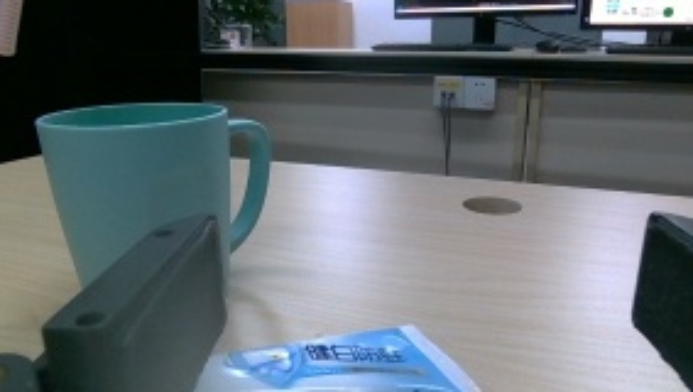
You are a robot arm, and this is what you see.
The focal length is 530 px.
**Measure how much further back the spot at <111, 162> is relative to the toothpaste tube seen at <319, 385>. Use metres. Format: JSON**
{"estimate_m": 0.05}

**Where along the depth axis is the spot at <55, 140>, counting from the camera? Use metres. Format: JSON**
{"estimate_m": 0.24}

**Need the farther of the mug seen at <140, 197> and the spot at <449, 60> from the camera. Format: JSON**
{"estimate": "spot at <449, 60>"}

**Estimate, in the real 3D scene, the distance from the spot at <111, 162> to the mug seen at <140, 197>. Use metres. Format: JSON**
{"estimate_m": 0.02}

